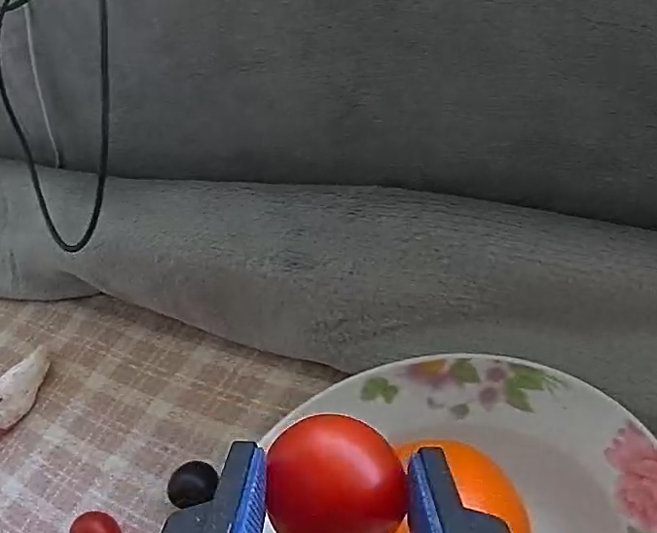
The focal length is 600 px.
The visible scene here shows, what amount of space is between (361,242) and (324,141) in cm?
5.0

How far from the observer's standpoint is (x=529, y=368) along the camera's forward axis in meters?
0.228

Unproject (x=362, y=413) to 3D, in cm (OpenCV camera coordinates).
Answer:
(1.4, 6.0, 23.8)

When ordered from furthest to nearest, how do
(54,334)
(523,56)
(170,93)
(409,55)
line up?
(54,334), (170,93), (409,55), (523,56)

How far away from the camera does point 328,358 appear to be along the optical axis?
0.278 meters

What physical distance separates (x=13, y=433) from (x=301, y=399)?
6.72 inches

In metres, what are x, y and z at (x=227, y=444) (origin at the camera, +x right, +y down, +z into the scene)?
(-0.048, 0.083, 0.269)

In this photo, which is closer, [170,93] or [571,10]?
[571,10]

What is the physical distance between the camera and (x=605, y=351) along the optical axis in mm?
221

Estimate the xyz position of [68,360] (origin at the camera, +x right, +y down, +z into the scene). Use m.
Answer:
(-0.154, 0.054, 0.329)

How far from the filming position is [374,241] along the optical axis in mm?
255

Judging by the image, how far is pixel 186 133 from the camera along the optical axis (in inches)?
11.81

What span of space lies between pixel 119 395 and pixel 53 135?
17.5 centimetres

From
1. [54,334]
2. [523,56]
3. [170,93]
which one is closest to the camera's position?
[523,56]

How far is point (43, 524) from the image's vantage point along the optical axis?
25.2cm

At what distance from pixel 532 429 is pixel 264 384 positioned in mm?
134

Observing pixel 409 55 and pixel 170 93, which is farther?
pixel 170 93

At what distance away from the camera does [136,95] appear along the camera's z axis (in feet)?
0.971

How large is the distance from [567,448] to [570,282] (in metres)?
0.065

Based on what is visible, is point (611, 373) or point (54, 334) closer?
point (611, 373)

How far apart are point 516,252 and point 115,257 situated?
20.3 centimetres

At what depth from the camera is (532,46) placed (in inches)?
7.61

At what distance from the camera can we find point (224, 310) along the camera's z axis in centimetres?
29.7
